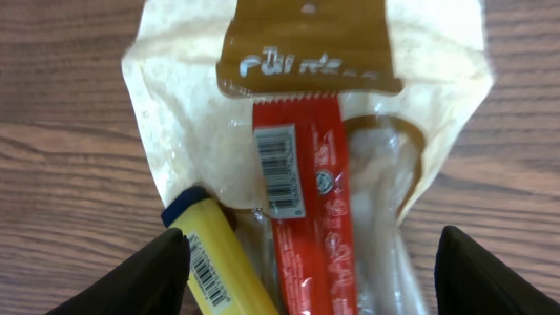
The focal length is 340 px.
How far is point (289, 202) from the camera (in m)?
0.117
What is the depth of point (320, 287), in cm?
11.6
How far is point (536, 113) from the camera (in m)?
0.155
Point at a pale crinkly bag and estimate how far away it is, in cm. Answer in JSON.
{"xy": [231, 50], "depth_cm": 13.6}
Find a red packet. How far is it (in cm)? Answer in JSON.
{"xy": [298, 127], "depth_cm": 11.6}
